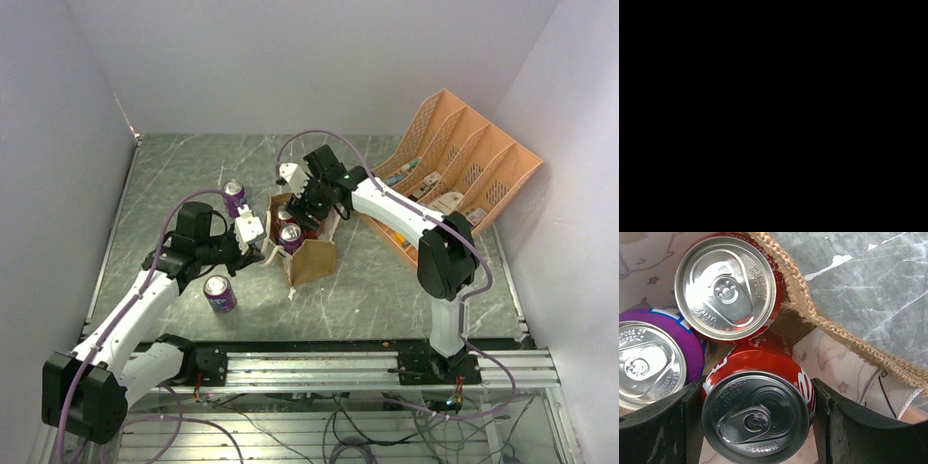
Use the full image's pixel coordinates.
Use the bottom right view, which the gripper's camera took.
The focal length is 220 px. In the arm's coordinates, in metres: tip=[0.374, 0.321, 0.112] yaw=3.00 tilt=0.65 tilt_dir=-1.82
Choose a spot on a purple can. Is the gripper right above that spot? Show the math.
Purple can: pixel (635, 364)
Spot straight below the gripper: (764, 379)
Error right in the image ≈ -0.074 m
Error up in the image ≈ 0.017 m
Image right, in the arm's axes = (cos(yaw), sin(yaw)) = (cos(3.00), sin(3.00)) = (-0.990, 0.141)
Image up, in the arm's axes = (-sin(yaw), cos(yaw)) = (-0.141, -0.990)
Move = error right × image right + error up × image up = -0.074 × (-0.990, 0.141) + 0.017 × (-0.141, -0.990) = (0.071, -0.027) m
New position = tip + move = (0.374, 0.321) + (0.071, -0.027) = (0.445, 0.294) m
Distance to move = √(0.071² + (-0.027)²) = 0.076 m
Lined up (within 0.02 m)? 0.076 ≥ 0.02, so no
